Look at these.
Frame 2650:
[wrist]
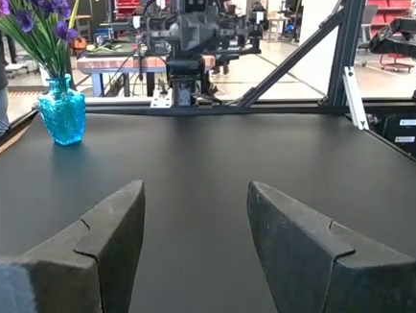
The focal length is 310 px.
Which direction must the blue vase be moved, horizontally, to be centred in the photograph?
Right
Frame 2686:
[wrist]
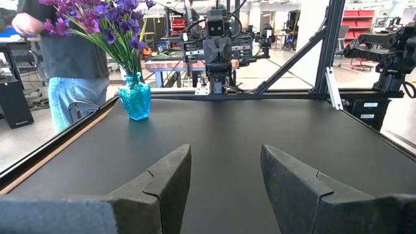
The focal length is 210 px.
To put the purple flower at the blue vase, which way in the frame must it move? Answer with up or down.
Down
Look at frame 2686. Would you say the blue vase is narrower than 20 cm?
Yes
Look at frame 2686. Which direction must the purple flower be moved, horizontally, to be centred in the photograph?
Right
